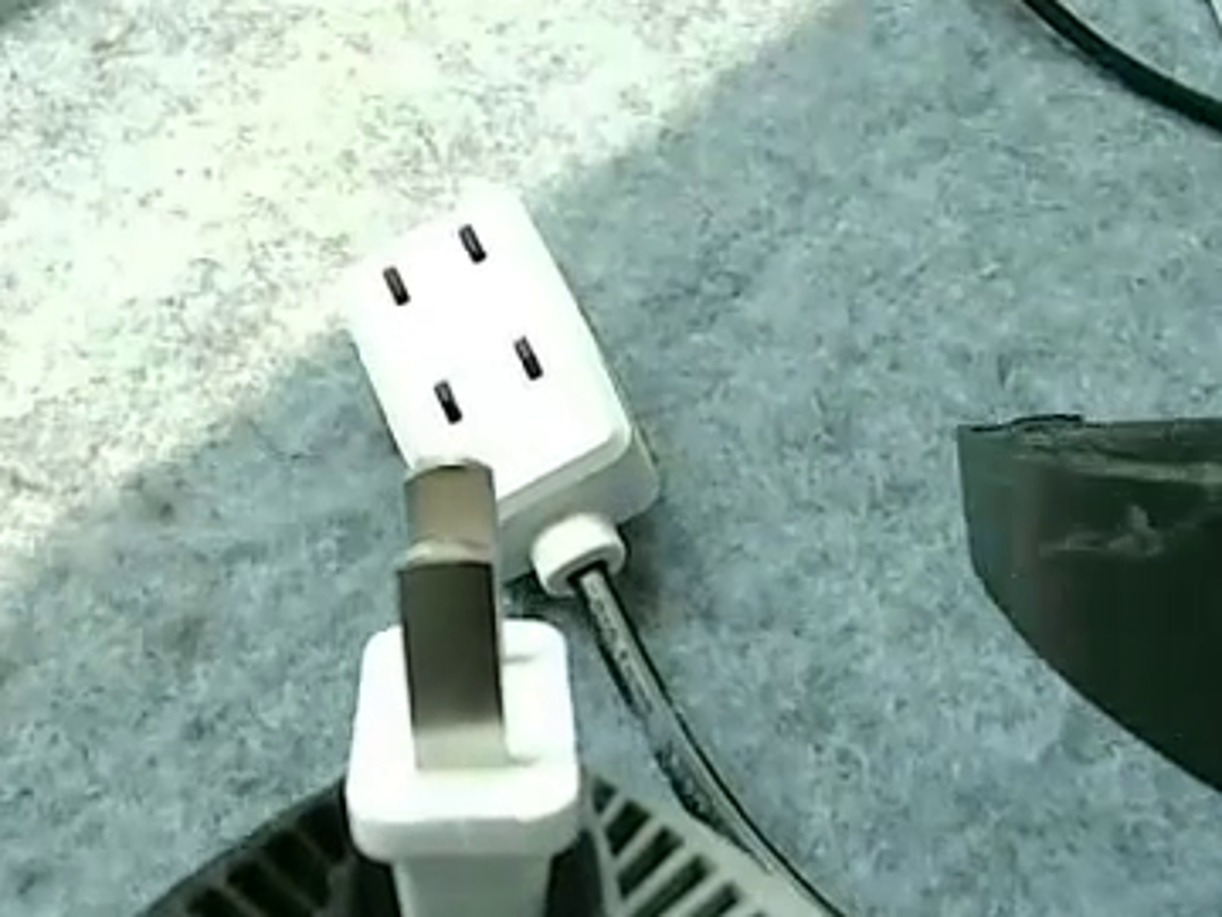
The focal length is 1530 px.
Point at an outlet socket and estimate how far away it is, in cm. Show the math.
Pixel: (500, 371)
Edges: (391, 437), (591, 337)
Span in the image = sqrt((591 - 391)**2 + (437 - 337)**2) = 224 px
Actual span ~ 3.0 cm
Distance from the camera = focal length * actual span / span in the image = 1530 * 3.0 / 224 = 20.5 cm
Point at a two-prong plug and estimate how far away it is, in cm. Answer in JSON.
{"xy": [456, 731], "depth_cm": 10.3}
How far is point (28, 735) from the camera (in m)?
0.197
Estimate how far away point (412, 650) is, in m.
0.099
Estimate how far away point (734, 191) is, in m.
0.251
